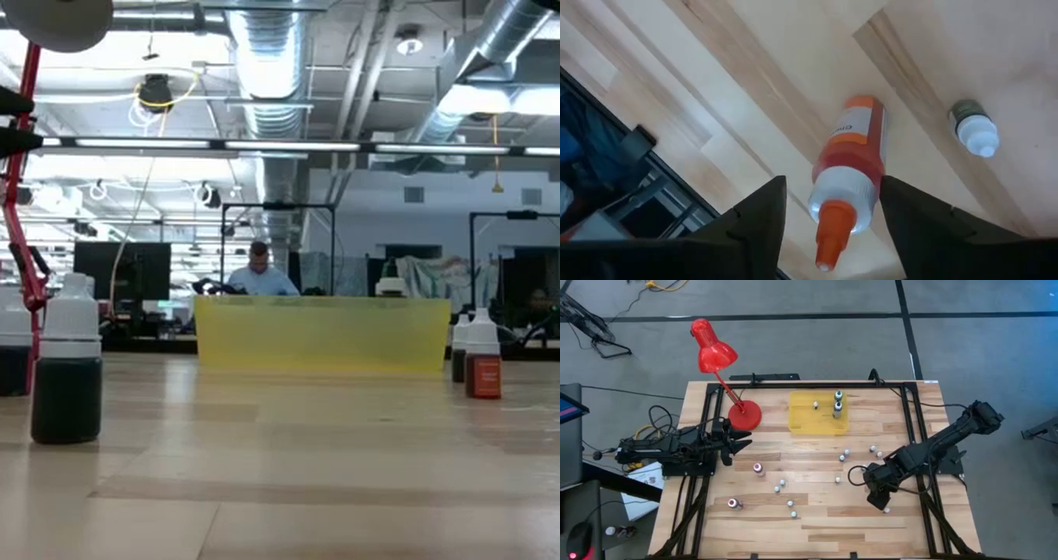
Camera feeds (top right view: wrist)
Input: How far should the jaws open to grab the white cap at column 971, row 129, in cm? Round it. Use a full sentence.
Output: The breadth of the white cap at column 971, row 129 is about 2 cm.
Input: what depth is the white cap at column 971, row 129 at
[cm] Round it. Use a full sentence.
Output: In this image, the depth of the white cap at column 971, row 129 is roughly 13 cm.
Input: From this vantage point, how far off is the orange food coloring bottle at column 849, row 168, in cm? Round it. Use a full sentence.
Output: In this image, the depth of the orange food coloring bottle at column 849, row 168 is roughly 10 cm.
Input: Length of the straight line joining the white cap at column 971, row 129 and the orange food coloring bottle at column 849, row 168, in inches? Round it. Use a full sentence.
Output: The distance separating the white cap at column 971, row 129 and the orange food coloring bottle at column 849, row 168 is roughly 3 in.
